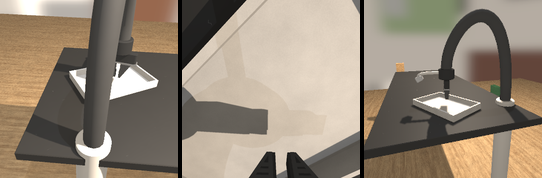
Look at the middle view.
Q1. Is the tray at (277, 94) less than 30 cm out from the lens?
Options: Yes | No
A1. Yes

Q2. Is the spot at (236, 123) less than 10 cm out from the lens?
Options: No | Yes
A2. No

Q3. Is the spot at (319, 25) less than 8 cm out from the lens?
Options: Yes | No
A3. No

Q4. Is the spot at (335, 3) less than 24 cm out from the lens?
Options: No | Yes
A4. Yes

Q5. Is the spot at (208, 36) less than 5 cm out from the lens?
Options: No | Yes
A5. No

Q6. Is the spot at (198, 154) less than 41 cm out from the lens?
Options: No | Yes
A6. Yes

